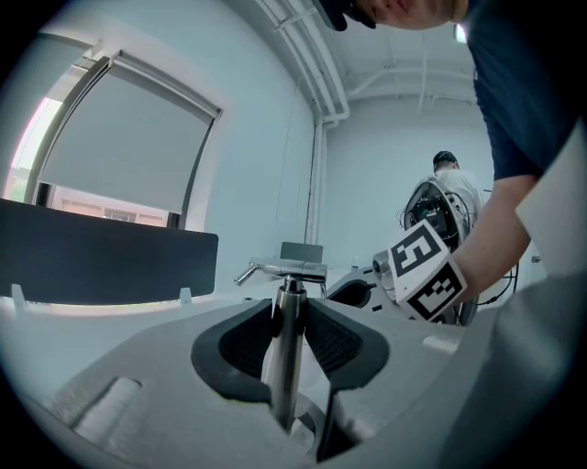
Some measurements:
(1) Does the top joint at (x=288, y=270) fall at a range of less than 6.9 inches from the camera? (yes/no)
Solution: yes
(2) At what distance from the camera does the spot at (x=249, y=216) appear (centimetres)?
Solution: 74.9
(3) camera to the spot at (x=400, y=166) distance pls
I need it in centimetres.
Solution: 131.2
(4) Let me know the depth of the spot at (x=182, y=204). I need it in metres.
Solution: 0.595
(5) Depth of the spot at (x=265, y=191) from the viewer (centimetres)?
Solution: 85.6
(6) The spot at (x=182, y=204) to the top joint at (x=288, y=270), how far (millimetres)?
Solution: 769
